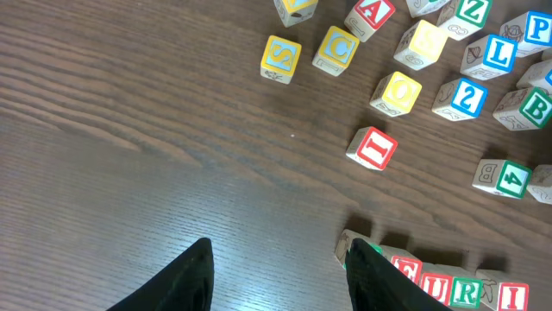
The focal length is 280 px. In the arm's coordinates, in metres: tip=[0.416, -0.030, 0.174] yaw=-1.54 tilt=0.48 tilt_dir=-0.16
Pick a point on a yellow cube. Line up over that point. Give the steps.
Yellow cube: pixel (282, 51)
Spot straight below the gripper: (259, 192)
Offset right in the picture: about 0.018 m
Offset up in the picture: about 0.127 m
Picture right, in the arm's axes = (cos(yaw), sin(yaw)) = (cos(-1.54), sin(-1.54)) = (0.031, -1.000)
Picture up, in the arm's axes = (-sin(yaw), cos(yaw)) = (1.000, 0.031)
Move = offset right * picture right + offset up * picture up = 0.018 * (0.031, -1.000) + 0.127 * (1.000, 0.031) = (0.128, -0.014) m
Goal = tip + move = (0.416, -0.030) + (0.128, -0.014) = (0.544, -0.044) m
Length of the move = sqrt(0.128^2 + (-0.014)^2) = 0.129 m
Already lined up (within 0.02 m)? 0.129 >= 0.02, so no
